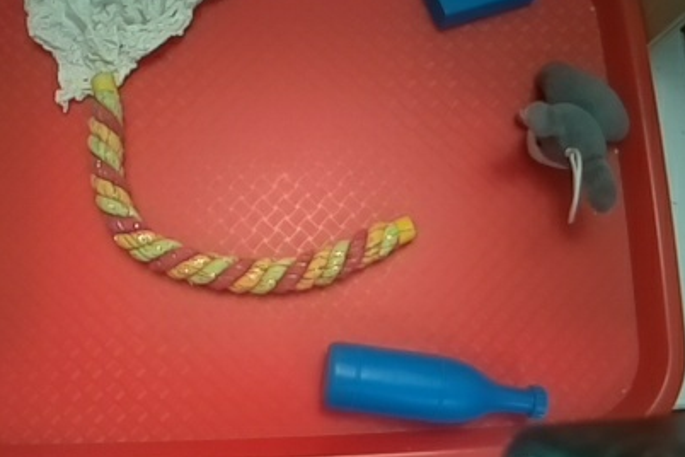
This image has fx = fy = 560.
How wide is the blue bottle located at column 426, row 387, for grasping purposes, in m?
0.032
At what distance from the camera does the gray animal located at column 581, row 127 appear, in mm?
290
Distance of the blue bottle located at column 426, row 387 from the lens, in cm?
27.0
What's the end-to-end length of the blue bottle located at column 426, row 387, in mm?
113
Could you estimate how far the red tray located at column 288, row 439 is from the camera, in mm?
289
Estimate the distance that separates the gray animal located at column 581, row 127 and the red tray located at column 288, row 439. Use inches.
8.8
